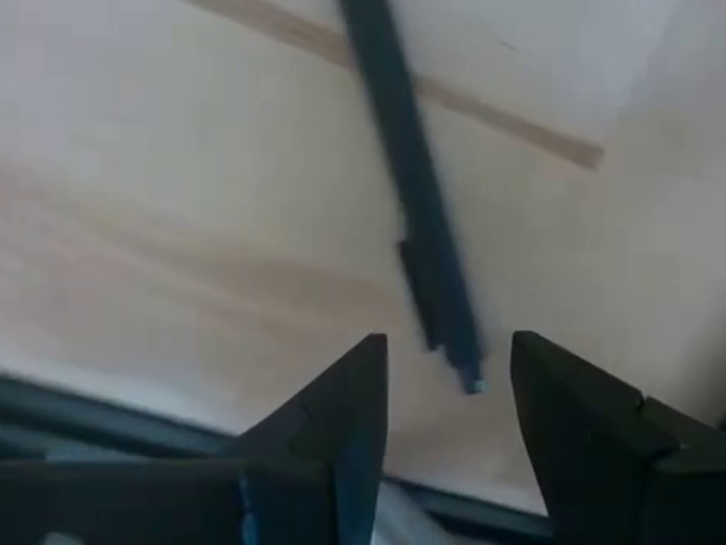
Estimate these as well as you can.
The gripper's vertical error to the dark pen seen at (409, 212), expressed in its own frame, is 24 mm up.
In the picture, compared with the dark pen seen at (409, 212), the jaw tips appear lower.
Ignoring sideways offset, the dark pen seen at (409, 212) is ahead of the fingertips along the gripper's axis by 20 mm.
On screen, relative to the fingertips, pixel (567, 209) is higher.
